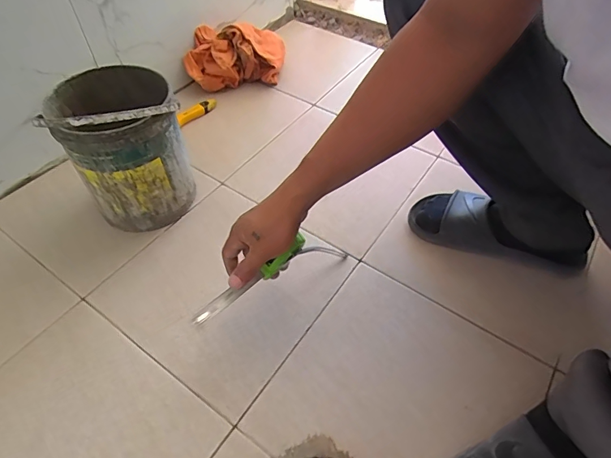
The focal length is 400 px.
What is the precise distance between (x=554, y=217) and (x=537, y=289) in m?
0.148

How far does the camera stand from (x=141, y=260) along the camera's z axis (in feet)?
2.086

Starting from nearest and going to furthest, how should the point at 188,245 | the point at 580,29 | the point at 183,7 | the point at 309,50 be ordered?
1. the point at 580,29
2. the point at 188,245
3. the point at 183,7
4. the point at 309,50

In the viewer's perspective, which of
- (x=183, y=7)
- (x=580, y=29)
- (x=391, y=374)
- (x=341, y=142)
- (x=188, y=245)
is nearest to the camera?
(x=580, y=29)

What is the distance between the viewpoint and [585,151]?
37.1 cm

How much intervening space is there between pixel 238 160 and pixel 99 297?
36.7 centimetres

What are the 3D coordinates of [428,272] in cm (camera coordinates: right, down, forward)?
(19.1, 6.8, 62.3)

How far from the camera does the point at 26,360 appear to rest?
20.78 inches

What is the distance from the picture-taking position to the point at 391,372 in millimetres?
533

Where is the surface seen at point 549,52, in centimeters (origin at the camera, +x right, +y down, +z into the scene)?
(22.4, -16.2, 37.0)

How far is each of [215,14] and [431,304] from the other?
0.808 meters

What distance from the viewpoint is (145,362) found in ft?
1.763

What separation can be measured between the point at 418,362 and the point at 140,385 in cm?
36.5

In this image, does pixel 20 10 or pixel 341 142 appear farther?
pixel 20 10

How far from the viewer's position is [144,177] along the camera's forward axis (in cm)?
60.2

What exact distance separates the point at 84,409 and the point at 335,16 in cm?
110.6

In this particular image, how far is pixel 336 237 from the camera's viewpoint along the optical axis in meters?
0.681

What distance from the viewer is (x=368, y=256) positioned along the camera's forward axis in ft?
2.131

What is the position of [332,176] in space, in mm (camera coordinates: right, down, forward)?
(31, -62, 470)

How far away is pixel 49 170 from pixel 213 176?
30.7 cm

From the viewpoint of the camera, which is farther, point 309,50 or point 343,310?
point 309,50

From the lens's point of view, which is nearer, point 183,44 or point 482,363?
point 482,363

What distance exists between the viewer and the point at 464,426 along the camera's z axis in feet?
1.601
